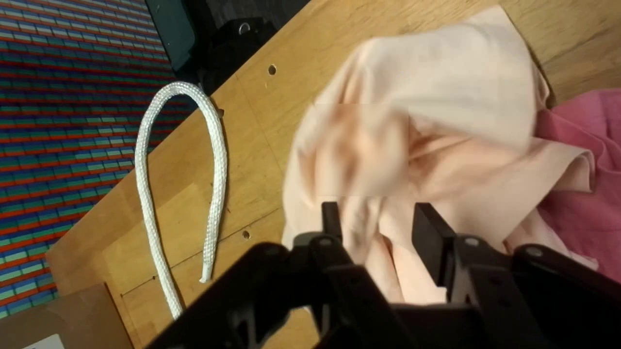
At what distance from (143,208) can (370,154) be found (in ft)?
1.180

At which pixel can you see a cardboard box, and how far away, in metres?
(73,320), 0.511 metres

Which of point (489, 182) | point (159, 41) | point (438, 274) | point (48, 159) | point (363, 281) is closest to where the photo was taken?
point (363, 281)

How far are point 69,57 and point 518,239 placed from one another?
1.380 meters

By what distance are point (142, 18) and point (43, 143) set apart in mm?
735

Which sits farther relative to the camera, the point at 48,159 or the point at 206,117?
the point at 48,159

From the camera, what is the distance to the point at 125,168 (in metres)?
1.148

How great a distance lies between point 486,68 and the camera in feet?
0.690

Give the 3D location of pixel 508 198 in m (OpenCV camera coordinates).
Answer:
(0.101, 0.011, 0.183)

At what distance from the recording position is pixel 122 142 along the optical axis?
1.175 m

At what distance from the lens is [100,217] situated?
0.551 m

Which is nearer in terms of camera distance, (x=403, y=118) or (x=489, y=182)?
(x=489, y=182)

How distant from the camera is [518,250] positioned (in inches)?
4.76

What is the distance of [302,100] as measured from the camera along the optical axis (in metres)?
0.322

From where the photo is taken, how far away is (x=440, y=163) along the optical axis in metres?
0.214

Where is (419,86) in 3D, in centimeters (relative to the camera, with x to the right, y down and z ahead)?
(6.7, -5.6, 22.0)

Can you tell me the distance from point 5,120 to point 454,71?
117.1 cm

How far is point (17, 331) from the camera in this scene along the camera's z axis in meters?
0.462
